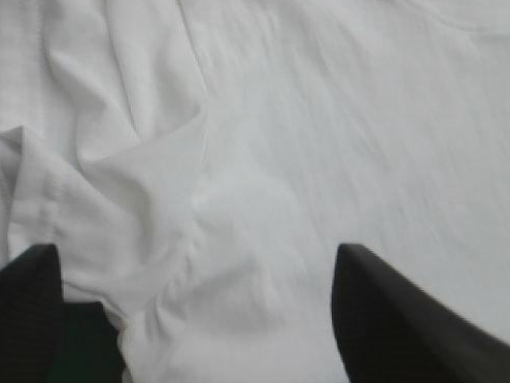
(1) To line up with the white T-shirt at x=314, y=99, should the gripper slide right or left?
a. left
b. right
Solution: b.
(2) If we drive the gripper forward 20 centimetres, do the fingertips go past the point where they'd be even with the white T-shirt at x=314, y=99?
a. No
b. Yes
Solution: b.
